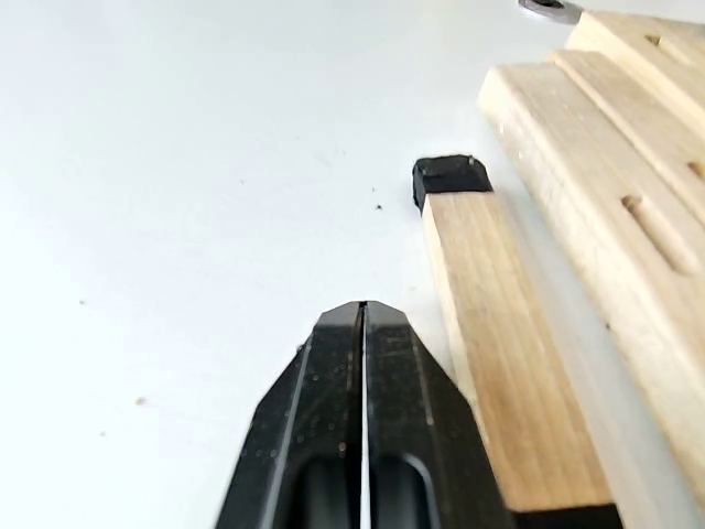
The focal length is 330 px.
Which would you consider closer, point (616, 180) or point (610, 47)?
point (616, 180)

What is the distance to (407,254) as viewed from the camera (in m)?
0.119

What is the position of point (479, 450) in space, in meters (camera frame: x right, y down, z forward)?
(0.021, 0.028, 0.058)

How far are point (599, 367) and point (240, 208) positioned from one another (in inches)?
5.10

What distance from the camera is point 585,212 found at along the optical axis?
0.102 metres

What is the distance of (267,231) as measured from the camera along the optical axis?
12.2 centimetres

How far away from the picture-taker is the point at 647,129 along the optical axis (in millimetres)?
128

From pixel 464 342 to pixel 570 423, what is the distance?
2.7cm

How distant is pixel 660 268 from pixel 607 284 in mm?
12

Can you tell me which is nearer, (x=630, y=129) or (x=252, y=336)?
(x=252, y=336)

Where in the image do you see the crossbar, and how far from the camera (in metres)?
[496,343], 0.085 metres

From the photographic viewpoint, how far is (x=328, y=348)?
0.229ft

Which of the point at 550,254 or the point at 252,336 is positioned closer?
the point at 252,336

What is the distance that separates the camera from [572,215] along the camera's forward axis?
107mm

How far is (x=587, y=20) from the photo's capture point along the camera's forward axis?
193mm

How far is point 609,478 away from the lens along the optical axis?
78 millimetres

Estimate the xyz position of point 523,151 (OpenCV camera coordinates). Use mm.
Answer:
(64, -54, 131)

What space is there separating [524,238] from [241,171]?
0.380ft
